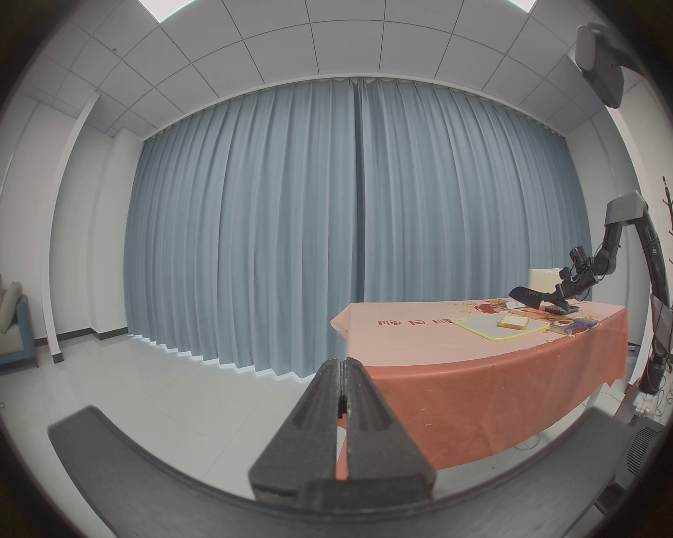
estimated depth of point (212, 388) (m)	1.02
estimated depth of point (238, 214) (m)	1.38
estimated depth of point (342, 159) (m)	1.30
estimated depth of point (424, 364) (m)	0.26
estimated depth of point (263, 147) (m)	1.36
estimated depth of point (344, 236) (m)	1.29
